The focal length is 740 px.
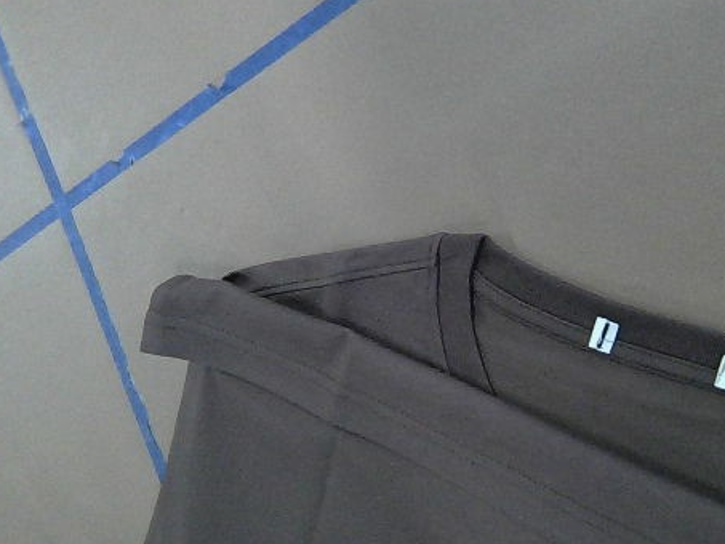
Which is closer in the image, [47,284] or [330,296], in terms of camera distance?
[330,296]

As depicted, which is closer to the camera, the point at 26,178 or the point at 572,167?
the point at 572,167

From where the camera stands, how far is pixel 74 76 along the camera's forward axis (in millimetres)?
429

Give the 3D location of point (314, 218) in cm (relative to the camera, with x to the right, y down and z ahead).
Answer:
(-2.3, -2.5, 35.7)

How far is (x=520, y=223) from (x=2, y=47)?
1.096ft

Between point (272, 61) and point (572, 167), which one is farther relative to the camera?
point (272, 61)

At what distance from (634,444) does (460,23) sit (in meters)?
0.19

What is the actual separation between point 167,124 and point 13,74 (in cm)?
12.2

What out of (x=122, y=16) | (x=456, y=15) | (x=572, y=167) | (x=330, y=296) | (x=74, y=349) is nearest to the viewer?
(x=572, y=167)

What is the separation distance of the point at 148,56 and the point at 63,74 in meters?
0.06

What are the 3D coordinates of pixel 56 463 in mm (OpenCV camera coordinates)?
(-183, 115, 455)

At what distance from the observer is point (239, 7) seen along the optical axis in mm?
372

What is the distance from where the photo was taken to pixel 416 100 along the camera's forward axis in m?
0.33

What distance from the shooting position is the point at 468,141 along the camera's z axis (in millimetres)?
317

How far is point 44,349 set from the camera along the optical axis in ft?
1.49

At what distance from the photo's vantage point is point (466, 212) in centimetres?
32.0

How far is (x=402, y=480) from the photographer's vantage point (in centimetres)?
33.9

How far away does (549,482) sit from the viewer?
1.008ft

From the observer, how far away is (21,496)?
1.549 feet

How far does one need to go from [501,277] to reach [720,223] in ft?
0.29

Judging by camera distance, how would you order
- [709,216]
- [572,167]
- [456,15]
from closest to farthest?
1. [709,216]
2. [572,167]
3. [456,15]

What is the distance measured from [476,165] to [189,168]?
6.19 inches

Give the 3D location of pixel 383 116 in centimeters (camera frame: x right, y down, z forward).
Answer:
(1.0, -7.0, 33.6)
